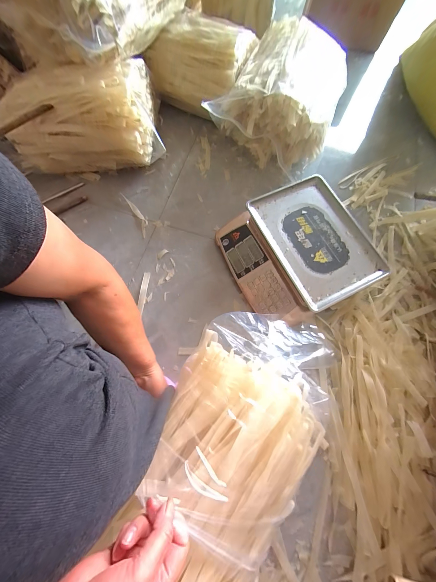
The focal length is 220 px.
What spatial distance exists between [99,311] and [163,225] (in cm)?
43.3

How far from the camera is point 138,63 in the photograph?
633 millimetres

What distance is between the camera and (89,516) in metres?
0.149

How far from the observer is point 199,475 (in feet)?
0.905

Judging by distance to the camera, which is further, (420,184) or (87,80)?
(420,184)

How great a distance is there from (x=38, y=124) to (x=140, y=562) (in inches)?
34.87

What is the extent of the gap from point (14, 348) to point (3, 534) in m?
0.113

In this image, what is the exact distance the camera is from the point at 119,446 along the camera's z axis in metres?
0.183

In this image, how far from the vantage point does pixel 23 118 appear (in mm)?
577

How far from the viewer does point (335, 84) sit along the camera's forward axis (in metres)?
0.708

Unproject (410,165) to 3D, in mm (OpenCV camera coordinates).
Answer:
(720, -471, 837)

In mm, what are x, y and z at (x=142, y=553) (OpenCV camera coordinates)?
(-65, 227, 193)

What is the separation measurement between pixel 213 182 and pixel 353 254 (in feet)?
1.614

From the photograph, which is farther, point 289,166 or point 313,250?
point 289,166

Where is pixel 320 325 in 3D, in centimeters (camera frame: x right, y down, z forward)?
(28.6, 9.6, 62.1)

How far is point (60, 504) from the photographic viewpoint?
137mm

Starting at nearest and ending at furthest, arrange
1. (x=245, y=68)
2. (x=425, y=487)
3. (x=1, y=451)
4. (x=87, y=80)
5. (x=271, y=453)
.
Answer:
(x=1, y=451) → (x=271, y=453) → (x=425, y=487) → (x=87, y=80) → (x=245, y=68)

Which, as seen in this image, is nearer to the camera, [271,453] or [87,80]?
[271,453]

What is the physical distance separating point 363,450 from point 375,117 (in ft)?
4.012

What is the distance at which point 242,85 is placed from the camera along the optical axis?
62.8 centimetres

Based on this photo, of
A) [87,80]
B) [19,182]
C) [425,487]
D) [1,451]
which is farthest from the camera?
[87,80]

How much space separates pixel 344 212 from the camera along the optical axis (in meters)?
0.623

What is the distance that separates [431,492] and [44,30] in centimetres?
140.7
